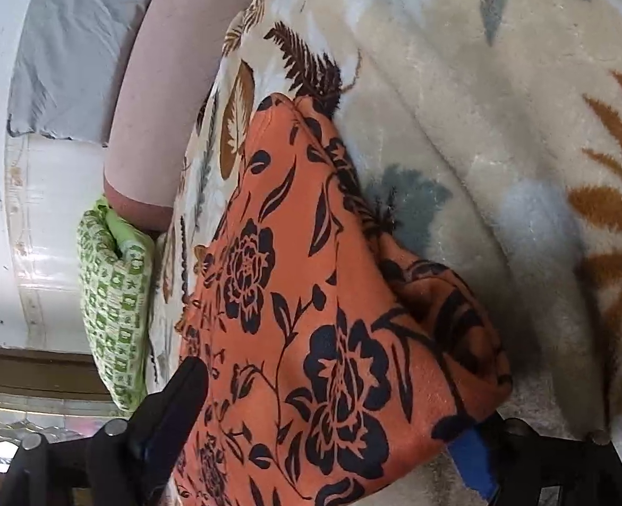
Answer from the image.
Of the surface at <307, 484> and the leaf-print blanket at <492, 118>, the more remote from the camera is the surface at <307, 484>.
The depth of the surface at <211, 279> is thirty-one centimetres.
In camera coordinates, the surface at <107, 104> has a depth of sixty-four centimetres.
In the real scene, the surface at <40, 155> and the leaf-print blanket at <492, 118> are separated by one hundred sixteen centimetres, point to point.
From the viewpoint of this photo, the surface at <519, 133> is nine centimetres away.
